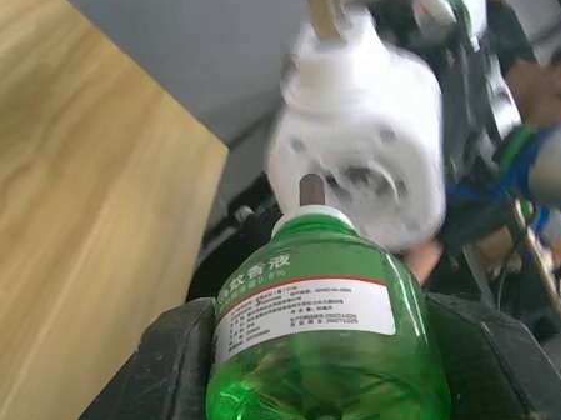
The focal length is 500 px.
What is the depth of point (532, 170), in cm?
34.8
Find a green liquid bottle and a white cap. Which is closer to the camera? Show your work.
Green liquid bottle: at (327, 383), depth ≈ 7.6 cm
White cap: at (311, 210), depth ≈ 11.2 cm
Comparison: 7.6 < 11.2
Closer: green liquid bottle
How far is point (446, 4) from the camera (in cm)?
17.8
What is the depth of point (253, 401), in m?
0.081
